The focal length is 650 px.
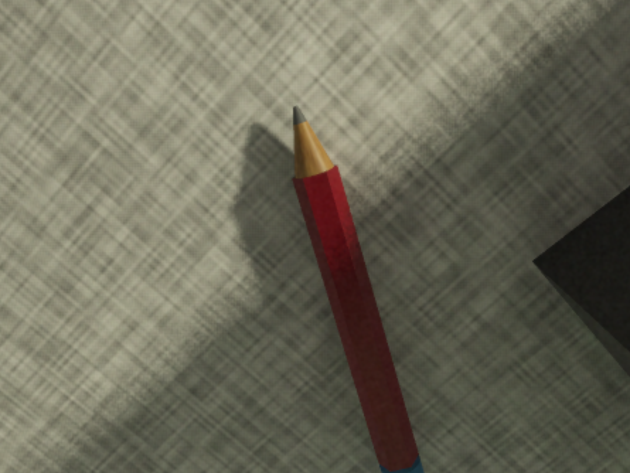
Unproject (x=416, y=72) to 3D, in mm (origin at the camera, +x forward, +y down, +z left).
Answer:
(142, -35, -22)

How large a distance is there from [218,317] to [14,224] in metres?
0.053

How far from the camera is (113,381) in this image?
161mm

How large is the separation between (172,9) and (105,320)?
74 millimetres

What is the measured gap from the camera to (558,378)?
16.1 cm

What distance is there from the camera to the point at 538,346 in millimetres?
158

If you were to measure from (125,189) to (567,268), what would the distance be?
9.8 centimetres

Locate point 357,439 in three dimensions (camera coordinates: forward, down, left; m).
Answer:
(0.165, 0.052, -0.011)

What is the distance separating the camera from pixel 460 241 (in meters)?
0.151

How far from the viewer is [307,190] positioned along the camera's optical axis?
0.454ft

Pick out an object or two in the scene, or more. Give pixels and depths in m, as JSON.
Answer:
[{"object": "pencil", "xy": [356, 312], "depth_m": 0.146}]

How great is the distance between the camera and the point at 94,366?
0.523 feet

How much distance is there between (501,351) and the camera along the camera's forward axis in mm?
159

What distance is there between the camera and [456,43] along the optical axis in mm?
140

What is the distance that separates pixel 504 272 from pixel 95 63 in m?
0.103
